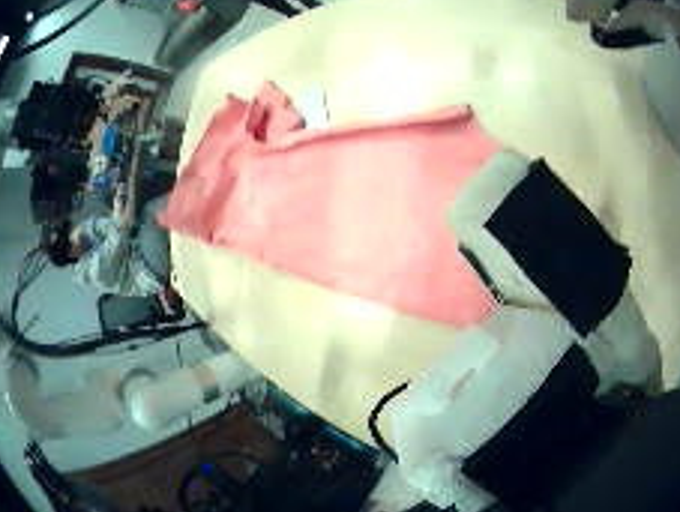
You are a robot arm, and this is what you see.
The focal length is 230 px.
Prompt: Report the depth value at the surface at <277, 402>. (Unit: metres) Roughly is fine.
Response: Approx. 0.52 metres.

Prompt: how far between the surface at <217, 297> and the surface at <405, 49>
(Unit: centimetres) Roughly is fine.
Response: Approx. 62 centimetres.

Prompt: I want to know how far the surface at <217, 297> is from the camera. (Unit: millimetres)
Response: Approx. 514 millimetres.

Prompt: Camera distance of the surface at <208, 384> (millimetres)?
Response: Approx. 414 millimetres.

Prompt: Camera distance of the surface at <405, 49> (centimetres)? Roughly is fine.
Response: Approx. 22 centimetres.

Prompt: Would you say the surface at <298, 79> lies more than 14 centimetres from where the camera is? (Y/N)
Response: Y.

